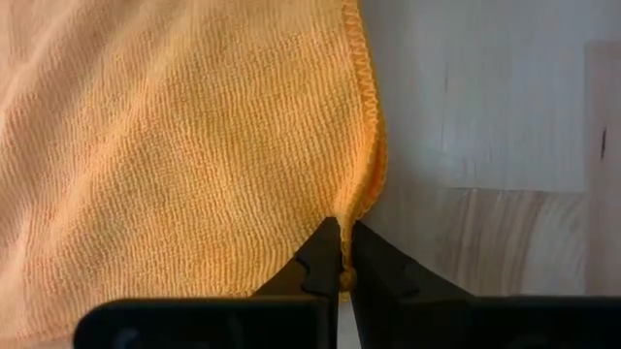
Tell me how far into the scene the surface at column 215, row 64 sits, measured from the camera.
11.0 cm.
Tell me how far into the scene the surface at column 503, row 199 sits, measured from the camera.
8.4 cm.
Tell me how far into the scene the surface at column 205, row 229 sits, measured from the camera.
11.0 cm.
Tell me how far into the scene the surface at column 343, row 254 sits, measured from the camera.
8.8 cm.
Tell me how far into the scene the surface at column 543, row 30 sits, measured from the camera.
7.8 cm.
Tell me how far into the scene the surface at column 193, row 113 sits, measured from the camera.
11.1 cm.
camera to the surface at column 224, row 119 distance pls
10.9 cm.
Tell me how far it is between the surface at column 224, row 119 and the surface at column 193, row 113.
1.2 cm.
